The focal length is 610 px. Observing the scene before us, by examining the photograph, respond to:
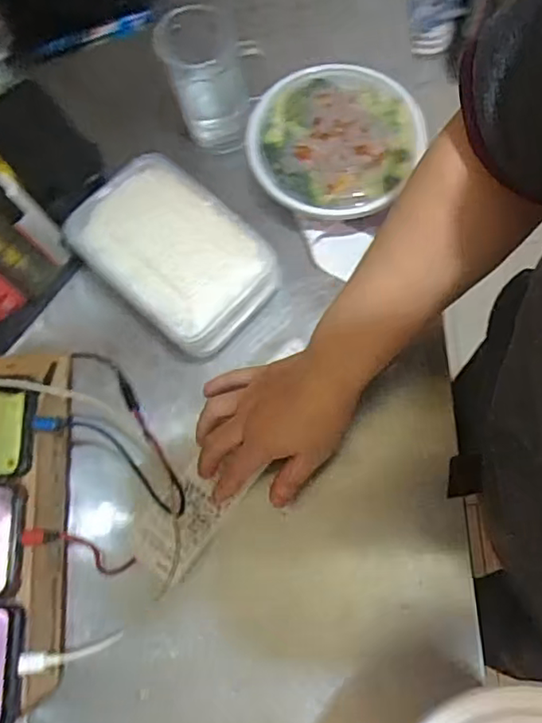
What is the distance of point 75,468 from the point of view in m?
0.549

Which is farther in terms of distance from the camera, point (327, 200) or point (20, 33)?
point (20, 33)

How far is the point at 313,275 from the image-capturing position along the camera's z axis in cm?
57.6

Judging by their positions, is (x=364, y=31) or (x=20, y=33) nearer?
(x=20, y=33)

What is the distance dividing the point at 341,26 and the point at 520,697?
60.83 inches

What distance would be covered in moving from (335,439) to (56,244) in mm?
311

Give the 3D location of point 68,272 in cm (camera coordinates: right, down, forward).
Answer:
(-18.7, -8.4, 58.8)

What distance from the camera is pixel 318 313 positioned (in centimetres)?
56.4

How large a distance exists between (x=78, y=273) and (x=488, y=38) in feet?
1.377

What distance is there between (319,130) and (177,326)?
0.228 m

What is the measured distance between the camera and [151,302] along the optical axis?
1.723 ft

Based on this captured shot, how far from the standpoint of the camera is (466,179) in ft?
1.214

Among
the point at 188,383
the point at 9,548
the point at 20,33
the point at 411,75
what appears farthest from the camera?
the point at 411,75

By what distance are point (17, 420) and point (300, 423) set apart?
0.206 m

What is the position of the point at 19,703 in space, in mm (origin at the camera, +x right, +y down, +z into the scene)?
(-159, 219, 418)

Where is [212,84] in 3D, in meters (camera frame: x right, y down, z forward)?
(-0.052, -0.250, 0.547)

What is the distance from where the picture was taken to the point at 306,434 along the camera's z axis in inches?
18.28

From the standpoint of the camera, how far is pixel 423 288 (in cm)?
41.6

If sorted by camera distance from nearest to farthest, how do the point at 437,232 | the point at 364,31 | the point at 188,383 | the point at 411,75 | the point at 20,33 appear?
the point at 437,232 < the point at 188,383 < the point at 20,33 < the point at 364,31 < the point at 411,75

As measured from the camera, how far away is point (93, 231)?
1.745 feet

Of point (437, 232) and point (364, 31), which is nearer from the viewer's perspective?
point (437, 232)

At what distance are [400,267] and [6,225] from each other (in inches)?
12.38

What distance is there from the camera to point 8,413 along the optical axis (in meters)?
0.469
